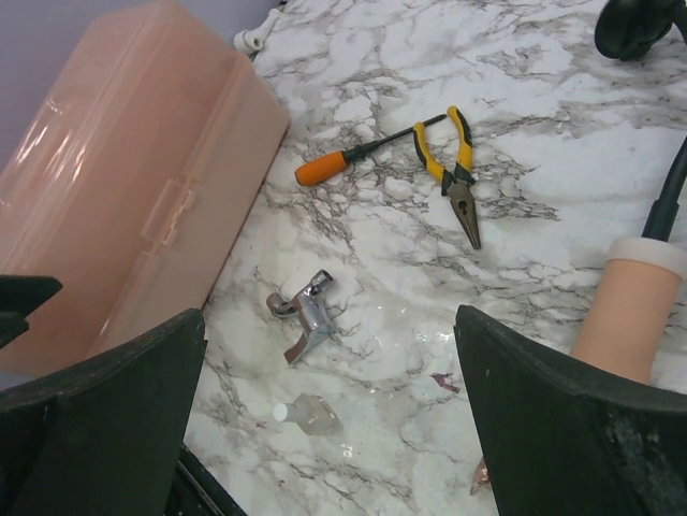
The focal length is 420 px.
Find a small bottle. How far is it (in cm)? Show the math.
Location: (313, 414)
Endpoints: (301, 428), (316, 395)
Size in pixels = sqrt((316 - 301)^2 + (428 - 395)^2) = 36 px
Actual size: about 3.5 cm
Distance = focal length * actual size / size in pixels = 420 * 3.5 / 36 = 40.8 cm
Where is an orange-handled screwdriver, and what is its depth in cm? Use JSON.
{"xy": [325, 167], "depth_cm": 49.6}
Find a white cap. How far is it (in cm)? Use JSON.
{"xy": [649, 252], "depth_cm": 27.6}
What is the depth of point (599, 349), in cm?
27.7
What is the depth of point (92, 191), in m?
0.408
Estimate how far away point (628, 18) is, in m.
0.340
